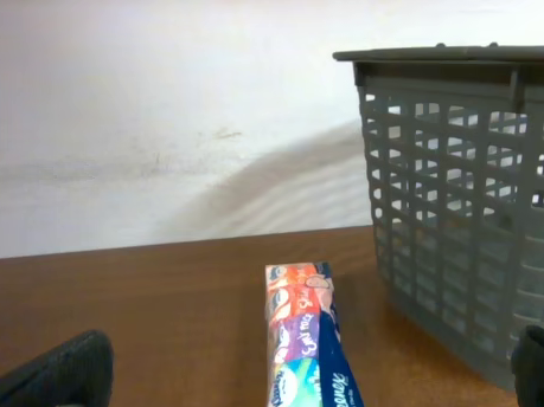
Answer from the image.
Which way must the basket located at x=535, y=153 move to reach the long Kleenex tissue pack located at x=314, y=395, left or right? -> Left.
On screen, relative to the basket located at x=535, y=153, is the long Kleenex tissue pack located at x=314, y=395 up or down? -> Down.
